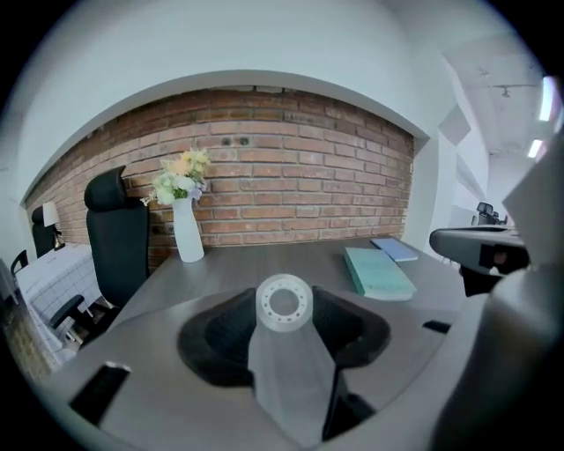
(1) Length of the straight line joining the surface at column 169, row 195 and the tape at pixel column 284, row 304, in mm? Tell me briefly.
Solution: Around 458 millimetres.
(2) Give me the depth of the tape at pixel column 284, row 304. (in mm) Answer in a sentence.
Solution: I'd estimate 298 millimetres.
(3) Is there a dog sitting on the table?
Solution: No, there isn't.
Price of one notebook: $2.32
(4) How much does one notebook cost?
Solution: $2.32
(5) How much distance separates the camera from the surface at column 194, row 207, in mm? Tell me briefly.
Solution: Around 512 millimetres.
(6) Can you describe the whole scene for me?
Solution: A dark grey table stands in front of a brick wall framed by a white arch, with a white vase of pale flowers and a couple of book-like items on it. A black office chair and a table with a checked cloth are on the left, and part of a robot or machine is on the right. The black gripper in the foreground is near a pale ring-shaped part.
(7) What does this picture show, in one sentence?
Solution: It shows a wide-angle view from a gripper over a grey table, with flowers in a vase and a brick wall behind.
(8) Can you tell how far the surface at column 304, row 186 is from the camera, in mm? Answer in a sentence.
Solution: The camera is 576 millimetres from the surface at column 304, row 186.
